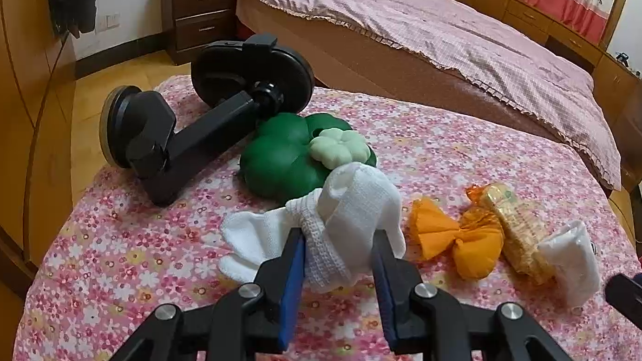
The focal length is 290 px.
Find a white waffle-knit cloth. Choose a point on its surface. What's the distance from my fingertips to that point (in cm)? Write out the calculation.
Where the fingertips would meet: pixel (341, 238), depth ≈ 13.1 cm
White waffle-knit cloth: pixel (338, 218), depth ≈ 10.4 cm
Ahead = object depth - fingertip depth = 10.4 - 13.1 = -2.7 cm
Right of the fingertips ≈ -0.1 cm
Down from the fingertips ≈ -1.5 cm
Distance = sqrt(ahead^2 + right^2 + down^2) = sqrt((-2.7)^2 + (-0.1)^2 + (-1.5)^2) = 3.1 cm
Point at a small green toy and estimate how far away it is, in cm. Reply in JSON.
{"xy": [279, 169], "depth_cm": 17.3}
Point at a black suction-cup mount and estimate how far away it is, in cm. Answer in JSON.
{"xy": [256, 79], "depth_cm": 21.0}
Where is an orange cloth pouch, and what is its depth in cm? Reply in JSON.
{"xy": [475, 237], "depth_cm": 15.8}
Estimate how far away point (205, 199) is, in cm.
17.1
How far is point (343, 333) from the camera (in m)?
0.126
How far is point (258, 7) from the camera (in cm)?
125.6
